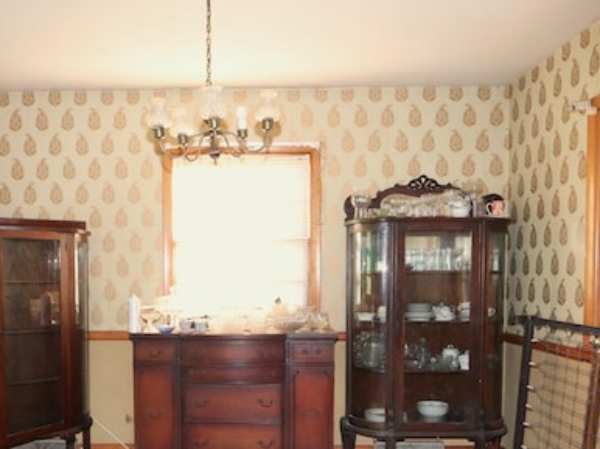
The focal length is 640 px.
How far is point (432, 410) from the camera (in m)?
4.262
